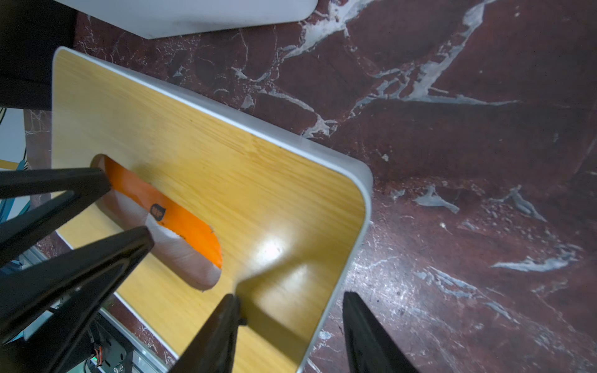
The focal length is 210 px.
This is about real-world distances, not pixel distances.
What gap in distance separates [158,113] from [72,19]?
0.34 metres

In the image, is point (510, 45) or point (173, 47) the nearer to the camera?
point (510, 45)

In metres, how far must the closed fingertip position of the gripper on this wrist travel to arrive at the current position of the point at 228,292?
0.03

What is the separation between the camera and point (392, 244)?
156mm

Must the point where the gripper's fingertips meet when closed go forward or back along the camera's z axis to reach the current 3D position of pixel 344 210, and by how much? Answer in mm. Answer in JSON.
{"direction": "back", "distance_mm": 24}

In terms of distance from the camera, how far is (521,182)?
12.3cm

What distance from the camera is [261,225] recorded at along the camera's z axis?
85 millimetres

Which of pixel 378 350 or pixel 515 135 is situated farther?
pixel 515 135

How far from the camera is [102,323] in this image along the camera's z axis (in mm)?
336

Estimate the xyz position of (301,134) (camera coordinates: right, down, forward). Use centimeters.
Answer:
(0.7, -3.8, 17.4)

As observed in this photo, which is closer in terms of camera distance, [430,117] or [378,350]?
[378,350]

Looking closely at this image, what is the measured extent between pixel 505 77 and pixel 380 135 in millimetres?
71

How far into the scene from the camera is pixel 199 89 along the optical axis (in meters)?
0.21

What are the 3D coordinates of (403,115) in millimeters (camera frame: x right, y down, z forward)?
(75, -43, 143)

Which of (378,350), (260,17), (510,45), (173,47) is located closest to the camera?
(378,350)

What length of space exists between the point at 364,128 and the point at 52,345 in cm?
19.0

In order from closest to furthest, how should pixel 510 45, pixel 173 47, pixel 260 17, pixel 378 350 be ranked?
pixel 378 350 < pixel 510 45 < pixel 260 17 < pixel 173 47

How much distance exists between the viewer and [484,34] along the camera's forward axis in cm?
12.1

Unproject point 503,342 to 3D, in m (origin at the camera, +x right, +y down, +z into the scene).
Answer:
(0.136, 0.096, 0.136)

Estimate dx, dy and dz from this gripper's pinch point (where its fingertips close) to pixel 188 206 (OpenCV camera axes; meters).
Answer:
(-0.051, -0.040, 0.006)

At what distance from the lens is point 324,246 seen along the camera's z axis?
75 mm

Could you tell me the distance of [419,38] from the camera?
134 mm

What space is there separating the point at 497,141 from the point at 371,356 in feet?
0.45

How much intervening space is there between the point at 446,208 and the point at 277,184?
0.12 metres

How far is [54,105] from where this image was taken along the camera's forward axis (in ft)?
0.47

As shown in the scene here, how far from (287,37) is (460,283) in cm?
21.0

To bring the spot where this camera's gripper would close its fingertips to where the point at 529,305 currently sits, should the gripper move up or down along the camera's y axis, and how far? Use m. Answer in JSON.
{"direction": "down", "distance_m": 0.019}
